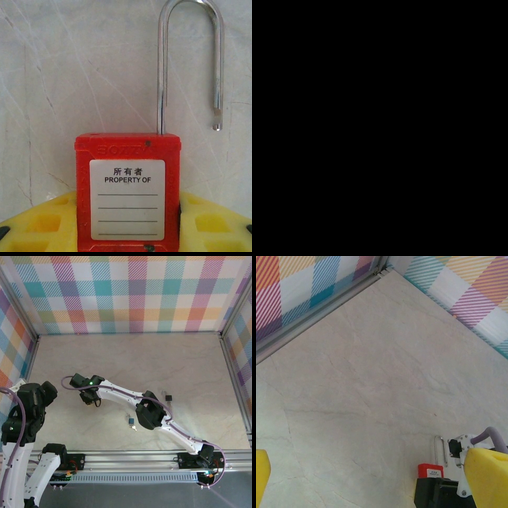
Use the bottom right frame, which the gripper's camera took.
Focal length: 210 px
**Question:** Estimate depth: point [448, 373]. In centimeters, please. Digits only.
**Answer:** 49.8

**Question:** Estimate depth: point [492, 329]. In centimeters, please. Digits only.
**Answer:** 60.8

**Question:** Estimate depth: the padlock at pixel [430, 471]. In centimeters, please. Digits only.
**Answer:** 35.0

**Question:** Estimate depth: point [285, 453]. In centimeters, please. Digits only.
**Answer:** 29.7

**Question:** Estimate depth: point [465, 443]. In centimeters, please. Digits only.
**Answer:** 27.6

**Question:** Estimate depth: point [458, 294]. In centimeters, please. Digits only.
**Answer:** 59.5

